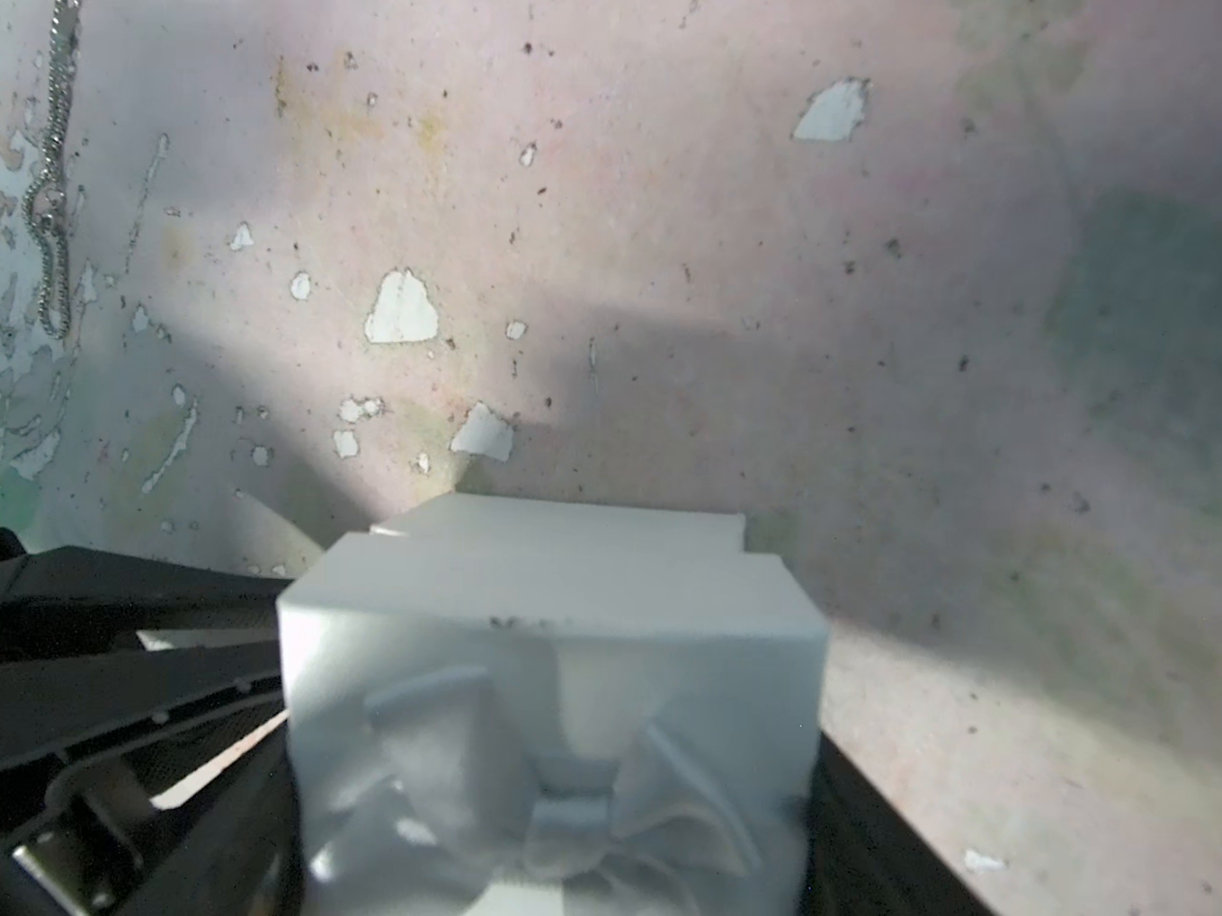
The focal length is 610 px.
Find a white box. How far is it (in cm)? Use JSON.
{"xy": [554, 698], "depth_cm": 7.3}
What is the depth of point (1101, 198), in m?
0.100
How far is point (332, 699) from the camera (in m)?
0.076
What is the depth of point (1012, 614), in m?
0.112
